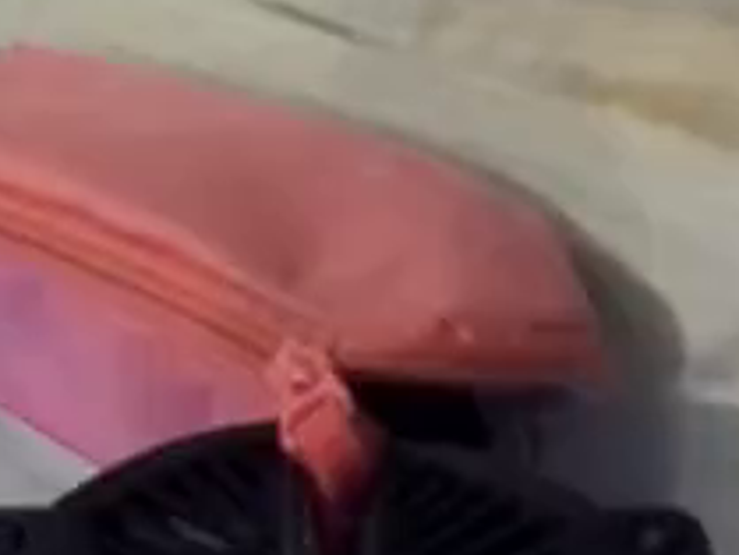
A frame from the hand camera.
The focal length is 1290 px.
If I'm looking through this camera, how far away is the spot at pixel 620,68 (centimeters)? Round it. 28 centimeters
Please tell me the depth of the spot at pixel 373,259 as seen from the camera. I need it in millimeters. 221 millimeters
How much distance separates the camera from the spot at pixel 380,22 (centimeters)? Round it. 31 centimeters
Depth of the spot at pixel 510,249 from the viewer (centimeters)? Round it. 23 centimeters
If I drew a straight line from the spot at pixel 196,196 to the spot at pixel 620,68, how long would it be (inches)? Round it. 4 inches
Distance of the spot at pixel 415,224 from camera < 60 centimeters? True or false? true
